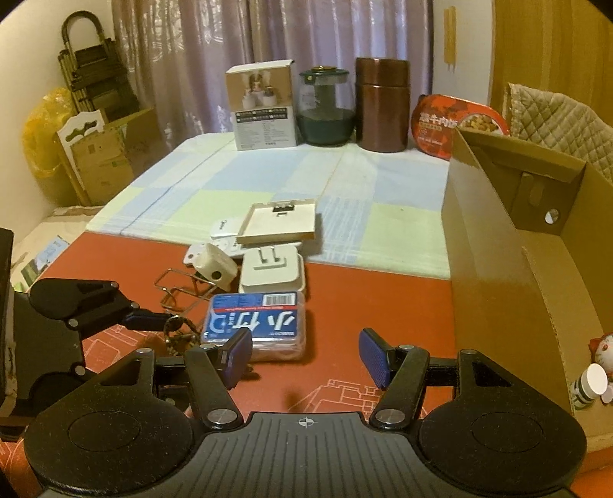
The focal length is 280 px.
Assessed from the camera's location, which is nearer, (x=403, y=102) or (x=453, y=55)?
(x=403, y=102)

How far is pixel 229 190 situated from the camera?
45.3cm

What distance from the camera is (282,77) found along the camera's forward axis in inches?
18.35

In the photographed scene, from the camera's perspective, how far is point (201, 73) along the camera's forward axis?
1289mm

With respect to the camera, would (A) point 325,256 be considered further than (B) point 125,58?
No

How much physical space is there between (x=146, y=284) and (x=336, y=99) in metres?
0.469

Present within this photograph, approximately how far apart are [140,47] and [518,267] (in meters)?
2.086

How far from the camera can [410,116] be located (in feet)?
1.628

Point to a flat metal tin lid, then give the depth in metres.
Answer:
(280, 224), 0.331 metres

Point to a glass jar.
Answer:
[326, 107]

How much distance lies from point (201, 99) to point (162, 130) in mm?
380

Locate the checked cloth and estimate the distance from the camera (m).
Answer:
(268, 180), 0.462 m

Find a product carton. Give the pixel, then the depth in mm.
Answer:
(264, 109), 514 mm

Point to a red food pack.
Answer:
(456, 123)

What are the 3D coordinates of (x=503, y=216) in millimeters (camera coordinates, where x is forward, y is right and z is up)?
(137, 116, 28)

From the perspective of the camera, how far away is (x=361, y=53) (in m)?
1.060

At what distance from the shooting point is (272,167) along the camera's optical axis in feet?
1.642

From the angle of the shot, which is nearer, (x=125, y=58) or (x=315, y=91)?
(x=315, y=91)

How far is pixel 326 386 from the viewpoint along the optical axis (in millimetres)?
206

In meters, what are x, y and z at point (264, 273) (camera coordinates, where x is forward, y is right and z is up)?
(0.267, -0.037, -0.008)

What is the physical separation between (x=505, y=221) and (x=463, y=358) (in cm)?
10.0

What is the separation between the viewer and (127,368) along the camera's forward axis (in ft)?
0.239

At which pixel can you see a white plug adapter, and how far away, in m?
(272, 268), 0.270 m
